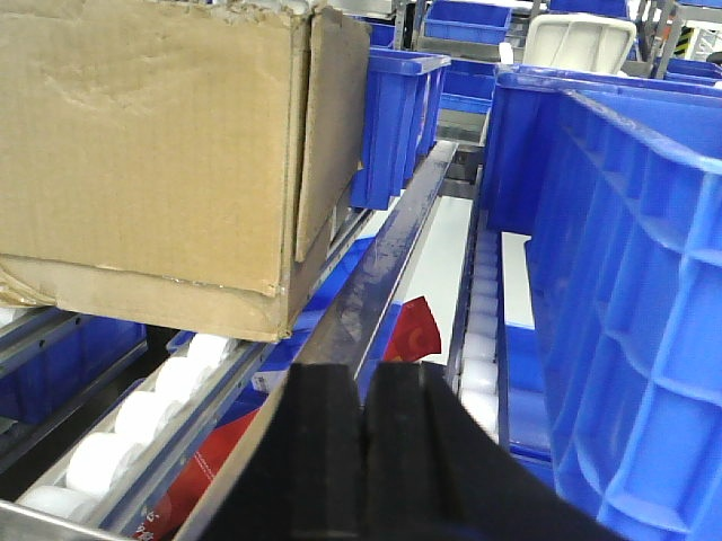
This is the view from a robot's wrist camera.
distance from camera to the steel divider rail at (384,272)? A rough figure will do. about 46 centimetres
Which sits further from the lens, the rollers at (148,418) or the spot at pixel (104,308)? the spot at pixel (104,308)
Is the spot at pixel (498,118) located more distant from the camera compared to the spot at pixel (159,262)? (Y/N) Y
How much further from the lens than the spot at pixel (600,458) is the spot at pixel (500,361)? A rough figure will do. about 17 centimetres
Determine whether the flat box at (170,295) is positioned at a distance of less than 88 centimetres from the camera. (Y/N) Y
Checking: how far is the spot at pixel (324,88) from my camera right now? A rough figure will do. about 35 centimetres
